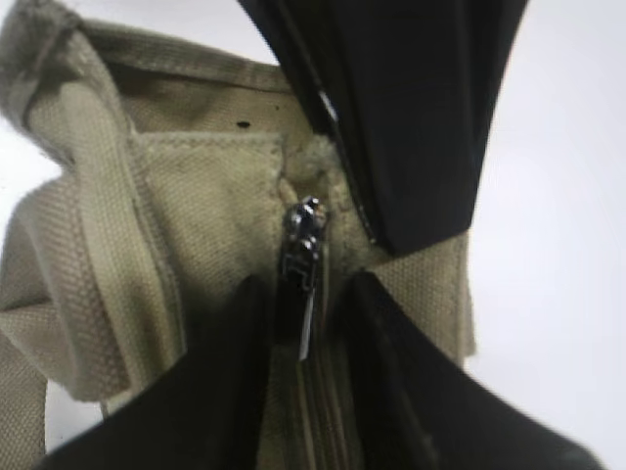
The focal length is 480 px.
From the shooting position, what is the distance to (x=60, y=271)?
9.9 cm

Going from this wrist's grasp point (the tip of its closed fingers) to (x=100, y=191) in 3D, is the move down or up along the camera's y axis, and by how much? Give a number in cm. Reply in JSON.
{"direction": "up", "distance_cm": 3.1}

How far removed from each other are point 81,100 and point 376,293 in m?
0.078

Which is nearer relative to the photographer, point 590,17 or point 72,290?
point 72,290

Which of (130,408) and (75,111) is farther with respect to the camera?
(75,111)

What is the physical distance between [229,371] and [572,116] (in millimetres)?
366

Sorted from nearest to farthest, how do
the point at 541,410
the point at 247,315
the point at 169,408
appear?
the point at 169,408 → the point at 247,315 → the point at 541,410

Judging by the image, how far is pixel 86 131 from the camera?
10.6cm

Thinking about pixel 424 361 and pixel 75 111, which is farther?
pixel 75 111

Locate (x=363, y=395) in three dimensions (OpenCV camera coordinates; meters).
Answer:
(0.010, 0.038, 0.102)

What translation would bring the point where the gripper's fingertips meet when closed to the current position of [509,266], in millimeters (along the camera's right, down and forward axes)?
(129, 7, 197)

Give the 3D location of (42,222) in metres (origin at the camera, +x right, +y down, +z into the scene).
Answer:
(-0.057, 0.001, 0.101)

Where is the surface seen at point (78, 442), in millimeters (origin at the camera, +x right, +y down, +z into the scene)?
(-30, 28, 61)

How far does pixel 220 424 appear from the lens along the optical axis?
6.5 cm

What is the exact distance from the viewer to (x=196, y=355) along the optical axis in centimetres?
8.4

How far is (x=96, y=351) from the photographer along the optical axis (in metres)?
0.098

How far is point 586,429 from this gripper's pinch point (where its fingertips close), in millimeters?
278

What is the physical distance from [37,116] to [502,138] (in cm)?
30.0

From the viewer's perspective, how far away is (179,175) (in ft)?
0.357

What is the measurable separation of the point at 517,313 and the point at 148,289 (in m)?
0.273

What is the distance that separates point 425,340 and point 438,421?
0.083 feet

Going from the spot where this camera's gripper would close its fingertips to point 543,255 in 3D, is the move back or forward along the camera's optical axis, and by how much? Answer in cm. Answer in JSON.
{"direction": "forward", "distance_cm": 20.8}

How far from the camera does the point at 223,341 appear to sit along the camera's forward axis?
3.49 inches

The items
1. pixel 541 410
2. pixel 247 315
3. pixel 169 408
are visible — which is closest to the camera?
pixel 169 408

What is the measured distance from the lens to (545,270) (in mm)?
326

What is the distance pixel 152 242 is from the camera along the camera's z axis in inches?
4.06
